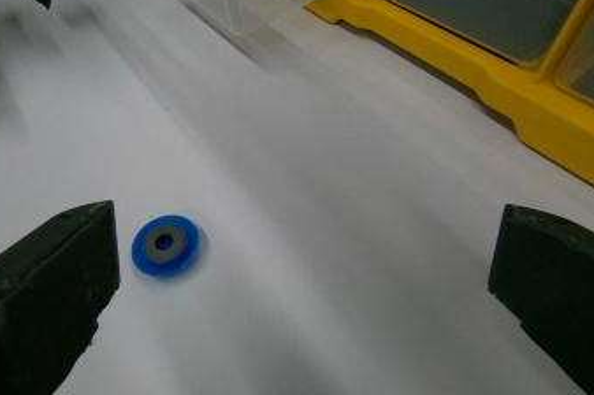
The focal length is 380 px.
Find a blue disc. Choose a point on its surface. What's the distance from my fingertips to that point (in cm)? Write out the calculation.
Where the fingertips would meet: pixel (294, 206), depth ~ 11.2 cm
Blue disc: pixel (166, 241), depth ~ 16.6 cm
Ahead = object depth - fingertip depth = 16.6 - 11.2 = 5.4 cm
Right of the fingertips ~ -5.2 cm
Down from the fingertips ~ 1.8 cm
Total distance = sqrt(ahead**2 + right**2 + down**2) = sqrt(5.4**2 + (-5.2)**2 + 1.8**2) = 7.7 cm
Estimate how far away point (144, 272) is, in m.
0.155
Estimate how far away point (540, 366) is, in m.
0.127
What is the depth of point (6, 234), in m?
0.182
